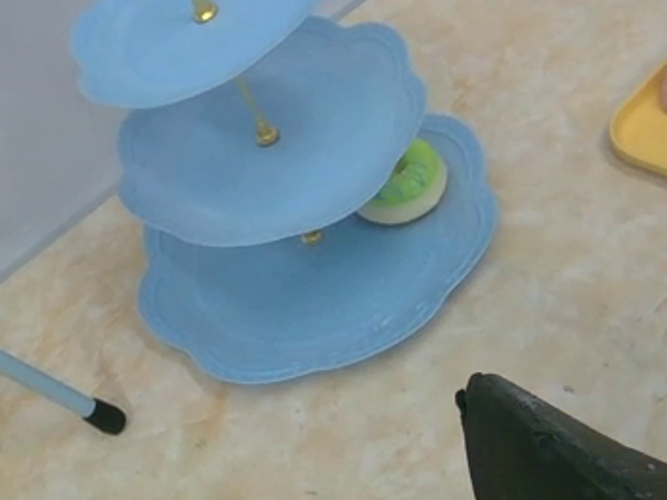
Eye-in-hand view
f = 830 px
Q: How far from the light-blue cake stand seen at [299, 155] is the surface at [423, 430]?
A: About 18.0cm
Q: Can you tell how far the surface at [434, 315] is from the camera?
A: About 53.7cm
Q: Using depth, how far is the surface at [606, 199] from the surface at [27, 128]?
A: About 44.5cm
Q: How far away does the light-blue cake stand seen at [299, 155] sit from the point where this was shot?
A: About 50.9cm
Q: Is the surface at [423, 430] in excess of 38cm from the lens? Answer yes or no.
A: Yes
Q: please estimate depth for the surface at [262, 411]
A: About 52.3cm
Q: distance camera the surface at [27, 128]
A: About 66.4cm
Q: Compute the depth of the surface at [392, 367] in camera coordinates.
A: About 52.0cm
